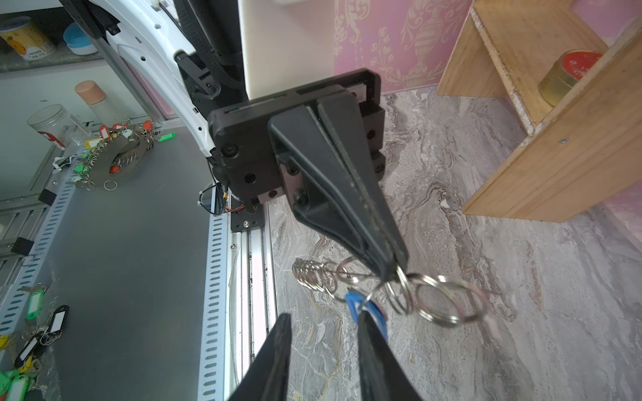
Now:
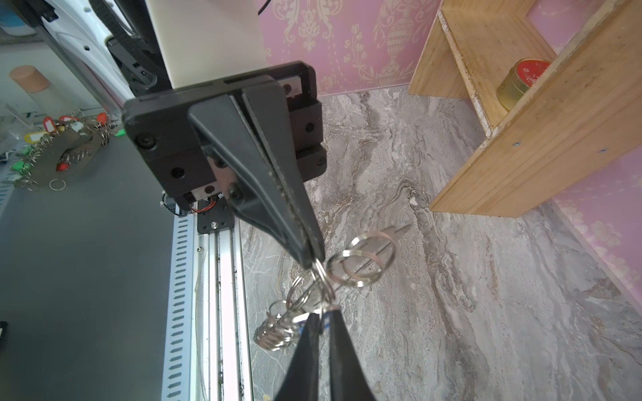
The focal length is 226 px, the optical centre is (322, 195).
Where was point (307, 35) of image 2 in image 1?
[335, 41]
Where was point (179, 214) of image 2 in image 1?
[214, 212]
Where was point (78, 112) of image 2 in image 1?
[128, 121]
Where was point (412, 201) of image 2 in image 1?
[443, 203]
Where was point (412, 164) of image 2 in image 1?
[443, 166]
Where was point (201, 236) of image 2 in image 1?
[234, 234]
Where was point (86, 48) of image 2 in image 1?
[143, 59]
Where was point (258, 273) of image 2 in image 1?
[288, 271]
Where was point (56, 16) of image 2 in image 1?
[119, 30]
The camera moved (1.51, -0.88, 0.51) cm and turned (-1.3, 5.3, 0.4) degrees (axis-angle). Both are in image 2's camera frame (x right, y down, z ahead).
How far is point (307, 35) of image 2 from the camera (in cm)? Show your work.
Same point in image 1: (335, 41)
Lens distortion: small, but non-square pixels can throw off triangulation
Depth by eye ≈ 60.6 cm
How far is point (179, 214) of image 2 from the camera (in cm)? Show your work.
Same point in image 1: (214, 212)
Lens distortion: small
Without the rotation = (214, 212) rotated by (1.3, -5.3, -0.4) degrees = (187, 208)
Shift in x = 187 - 179 = 8 px, too small to triangulate
Depth by eye ≈ 47.5 cm
